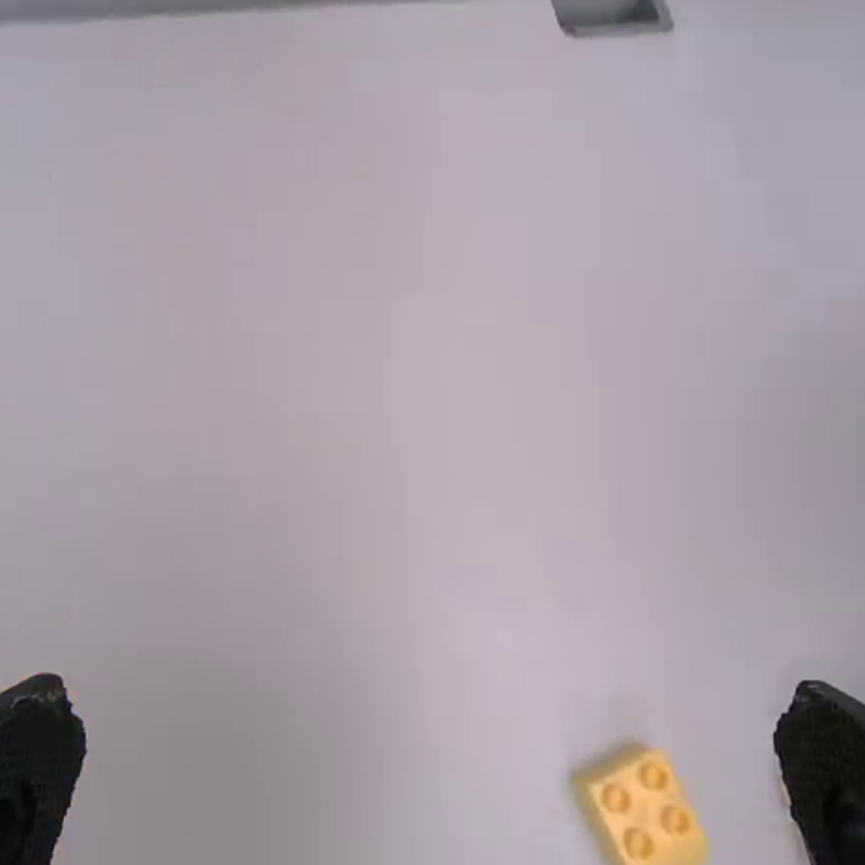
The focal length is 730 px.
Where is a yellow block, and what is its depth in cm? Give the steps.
Pixel: (641, 819)
Edge pixels: (600, 838), (685, 797)
Size in pixels = sqrt((685 - 600)^2 + (838 - 797)^2) = 94 px
True size ≈ 3.4 cm
Distance = focal length * true size / size in pixels = 730 * 3.4 / 94 = 26.4 cm
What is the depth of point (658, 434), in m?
0.324
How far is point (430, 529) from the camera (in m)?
0.297
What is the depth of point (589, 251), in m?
0.348
